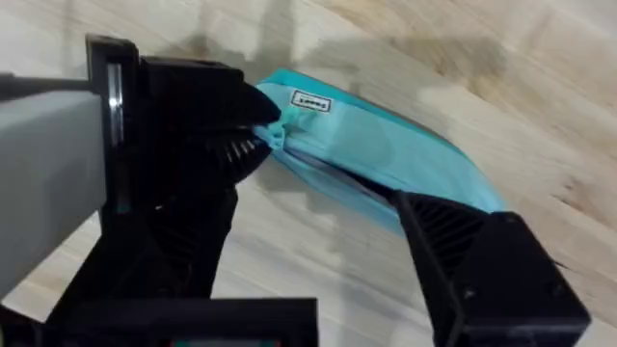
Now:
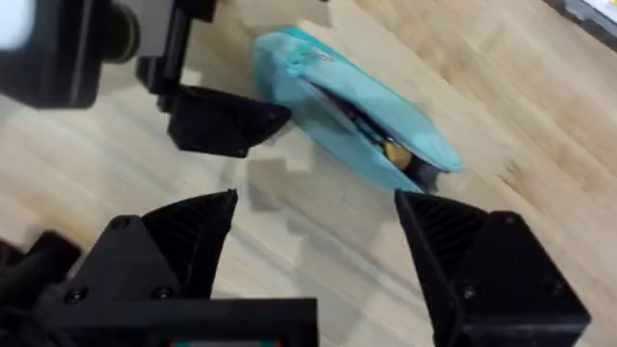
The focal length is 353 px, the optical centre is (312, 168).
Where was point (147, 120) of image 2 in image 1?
hidden
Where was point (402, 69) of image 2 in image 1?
[419, 91]
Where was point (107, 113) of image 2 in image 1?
hidden
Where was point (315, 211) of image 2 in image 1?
[338, 261]
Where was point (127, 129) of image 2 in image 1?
hidden
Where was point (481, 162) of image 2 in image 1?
[531, 183]
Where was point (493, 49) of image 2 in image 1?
[535, 46]
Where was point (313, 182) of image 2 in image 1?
[331, 231]
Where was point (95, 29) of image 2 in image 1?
moved
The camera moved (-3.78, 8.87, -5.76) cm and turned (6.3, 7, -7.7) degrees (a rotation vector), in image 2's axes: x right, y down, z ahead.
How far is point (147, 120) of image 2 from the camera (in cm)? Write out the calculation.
In image 1: hidden, so can't triangulate
Depth by eye ≈ 38.7 cm
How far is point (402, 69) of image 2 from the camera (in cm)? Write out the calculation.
In image 1: (419, 91)
Lens distortion: small
Corrected for the turn = (419, 91) rotated by (-6.3, -7, 7.7) degrees = (378, 144)
Shift in y = 144 - 69 = 75 px
Pixels from centre = 144 - 168 = -24 px
Depth = (focal length · move down - pixels from centre · move ahead) / shift = (353 · 8.87 - (-24) · (-5.76)) / 75 = (3131.11 - 138.24) / 75 = 2992.87 / 75 = 39.9 cm
